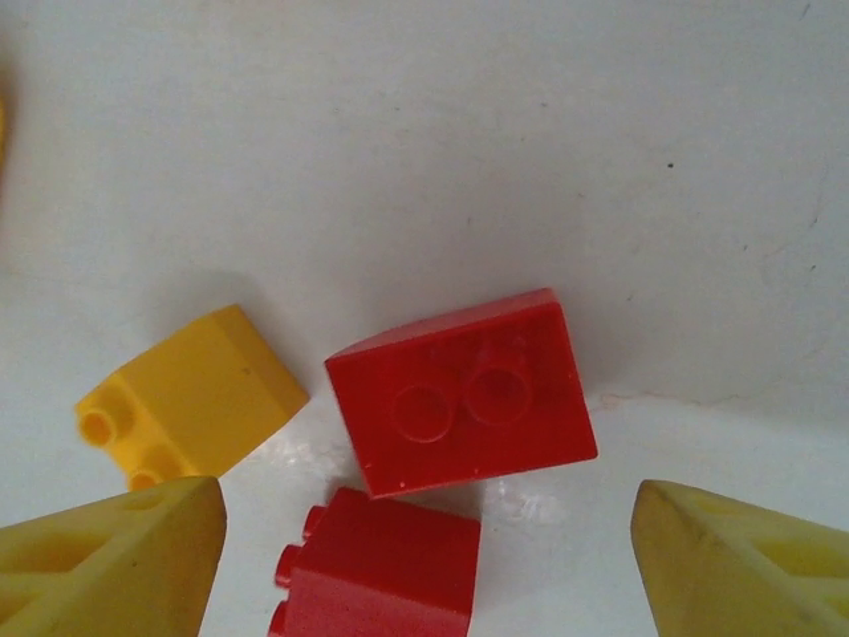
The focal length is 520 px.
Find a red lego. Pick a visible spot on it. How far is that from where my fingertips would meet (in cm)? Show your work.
Where the fingertips would meet: pixel (429, 505), depth ≈ 9.4 cm
Red lego: pixel (467, 394), depth ≈ 10.1 cm
Ahead = object depth - fingertip depth = 10.1 - 9.4 = 0.7 cm
Right of the fingertips ≈ 0.7 cm
Down from the fingertips ≈ -1.9 cm
Straight-line distance = √(ahead² + right² + down²) = √(0.7² + 0.7² + (-1.9)²) = 2.1 cm
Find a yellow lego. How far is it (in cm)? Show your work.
Location: (199, 401)
Edge pixels: (146, 352), (233, 465)
Apparent size = √((233 - 146)² + (465 - 352)²) = 143 px
Actual size ≈ 3.1 cm
Depth = focal length · actual size / apparent size = 520 · 3.1 / 143 = 11.3 cm
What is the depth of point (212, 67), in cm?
11.9
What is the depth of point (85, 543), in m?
0.072
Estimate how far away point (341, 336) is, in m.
0.128
